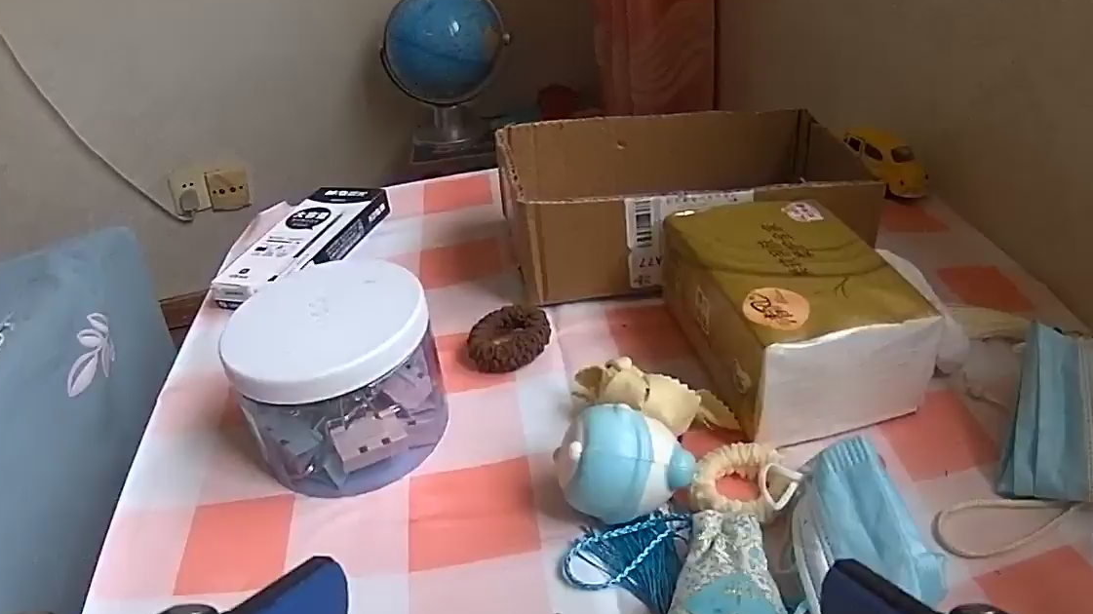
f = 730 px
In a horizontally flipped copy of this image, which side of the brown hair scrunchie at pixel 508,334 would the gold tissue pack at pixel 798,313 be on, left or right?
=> Left
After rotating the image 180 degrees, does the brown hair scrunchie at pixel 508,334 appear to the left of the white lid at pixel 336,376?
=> Yes
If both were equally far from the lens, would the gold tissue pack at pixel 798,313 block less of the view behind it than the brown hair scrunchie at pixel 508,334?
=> No
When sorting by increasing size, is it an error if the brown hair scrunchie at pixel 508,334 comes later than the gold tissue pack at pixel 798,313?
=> Yes
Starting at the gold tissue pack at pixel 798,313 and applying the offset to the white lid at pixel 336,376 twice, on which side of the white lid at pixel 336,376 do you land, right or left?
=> Left
